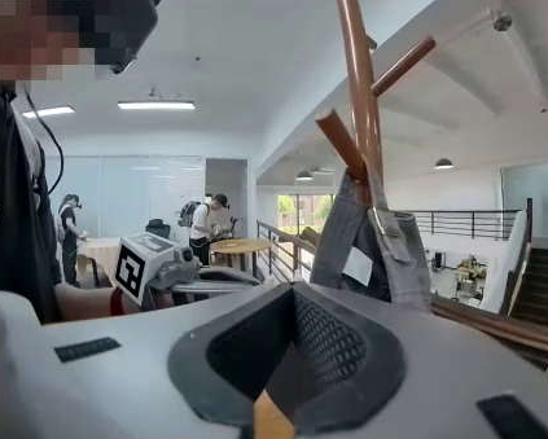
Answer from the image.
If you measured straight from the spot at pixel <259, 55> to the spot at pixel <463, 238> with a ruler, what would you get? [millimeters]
About 6638 mm

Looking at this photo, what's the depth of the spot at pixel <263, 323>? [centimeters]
About 9.0 cm

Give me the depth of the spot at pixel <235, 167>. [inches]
About 169.2 in

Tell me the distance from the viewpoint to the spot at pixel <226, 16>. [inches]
About 65.5 in

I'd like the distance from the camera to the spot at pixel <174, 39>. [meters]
About 1.964 m

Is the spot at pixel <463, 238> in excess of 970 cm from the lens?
No

